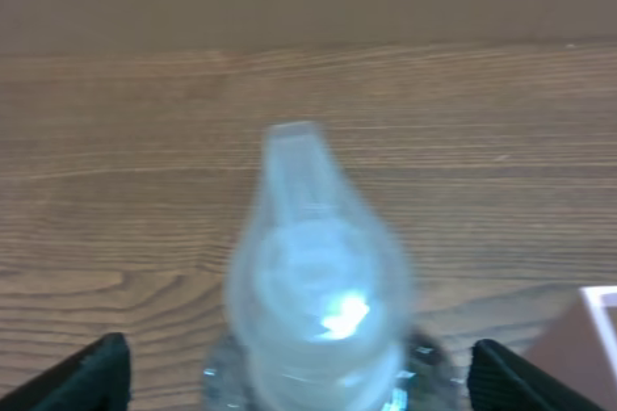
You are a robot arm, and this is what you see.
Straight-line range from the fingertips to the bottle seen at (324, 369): 1.0 centimetres.
